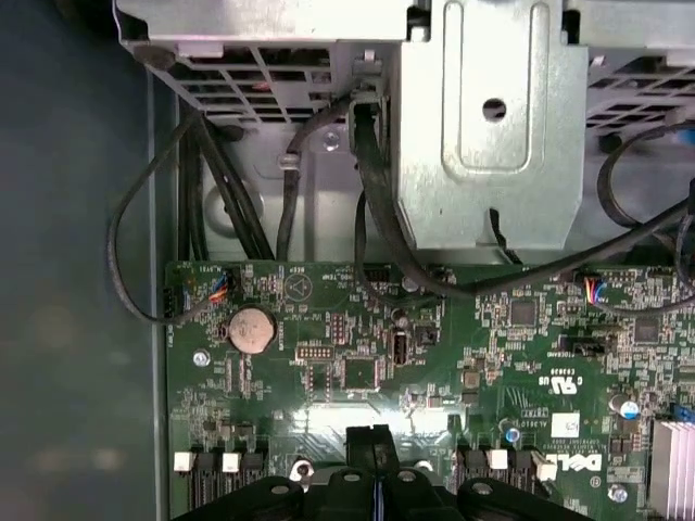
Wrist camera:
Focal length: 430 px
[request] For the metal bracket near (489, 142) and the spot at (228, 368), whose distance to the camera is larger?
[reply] I think the spot at (228, 368).
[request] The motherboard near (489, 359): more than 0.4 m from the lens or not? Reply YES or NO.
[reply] NO.
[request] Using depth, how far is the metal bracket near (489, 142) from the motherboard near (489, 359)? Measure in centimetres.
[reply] My estimate is 11.9 cm.
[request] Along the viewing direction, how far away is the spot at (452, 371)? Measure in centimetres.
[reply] That's 19.7 cm.
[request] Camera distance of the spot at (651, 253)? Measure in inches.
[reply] I'd estimate 8.1 in.
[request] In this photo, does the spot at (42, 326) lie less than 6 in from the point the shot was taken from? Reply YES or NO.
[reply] YES.
